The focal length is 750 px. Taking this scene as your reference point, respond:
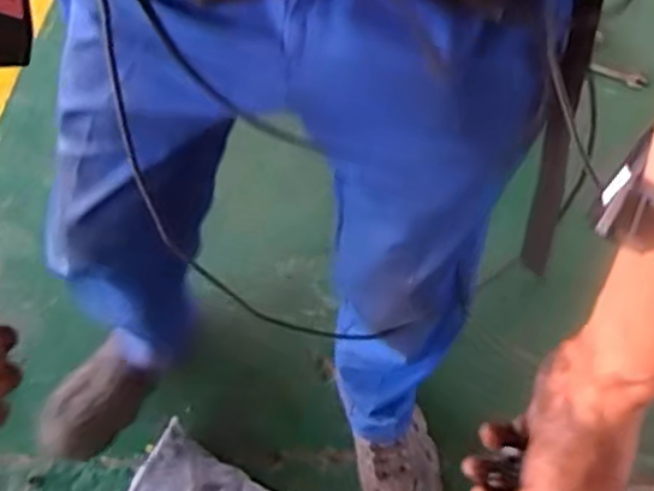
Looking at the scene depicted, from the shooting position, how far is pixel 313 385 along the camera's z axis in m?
1.148

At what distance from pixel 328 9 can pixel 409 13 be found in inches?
2.39

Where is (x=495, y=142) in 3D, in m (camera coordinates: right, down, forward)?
(0.131, -0.080, 0.558)

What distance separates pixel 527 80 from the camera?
1.784ft

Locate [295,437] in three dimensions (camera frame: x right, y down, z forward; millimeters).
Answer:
(-38, 269, 1129)

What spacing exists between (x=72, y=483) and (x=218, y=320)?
0.906 feet

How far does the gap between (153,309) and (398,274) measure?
292 mm

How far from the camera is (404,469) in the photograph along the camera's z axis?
40.38 inches

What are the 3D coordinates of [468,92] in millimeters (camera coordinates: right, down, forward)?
(103, -111, 521)

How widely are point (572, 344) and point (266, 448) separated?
788 mm

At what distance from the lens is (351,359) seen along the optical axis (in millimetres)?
962

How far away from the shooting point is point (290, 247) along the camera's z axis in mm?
1245

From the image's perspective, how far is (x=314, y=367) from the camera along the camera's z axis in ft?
3.785

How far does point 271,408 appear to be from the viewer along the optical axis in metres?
1.142

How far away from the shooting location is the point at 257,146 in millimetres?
1227

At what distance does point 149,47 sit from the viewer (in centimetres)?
58.6
